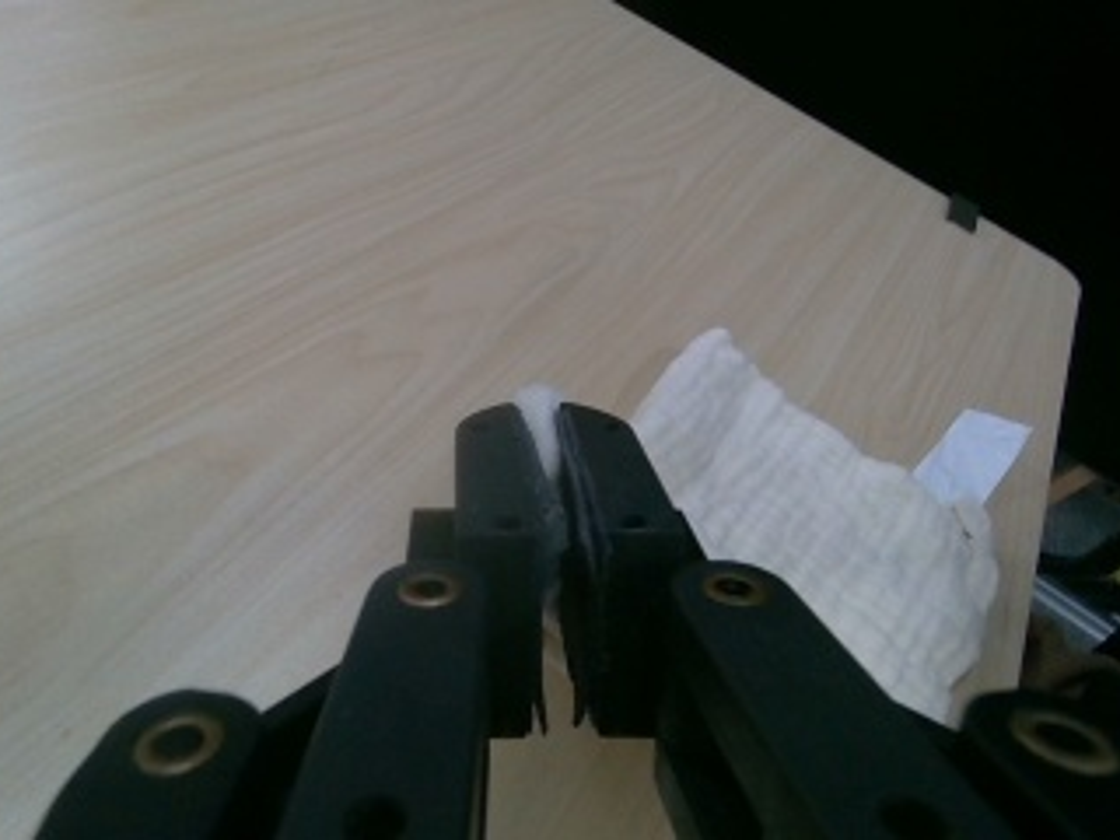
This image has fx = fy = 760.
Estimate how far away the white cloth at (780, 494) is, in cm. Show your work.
Actual size ≈ 14.5 cm
Edge pixels: (644, 401), (981, 633)
Size in the image = √((981 - 644)² + (633 - 401)²) = 409 px
Distance = focal length × actual size / size in the image = 760 × 14.5 / 409 = 26.9 cm
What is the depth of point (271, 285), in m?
0.29
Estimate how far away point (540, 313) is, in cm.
32.3
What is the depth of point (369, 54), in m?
0.43
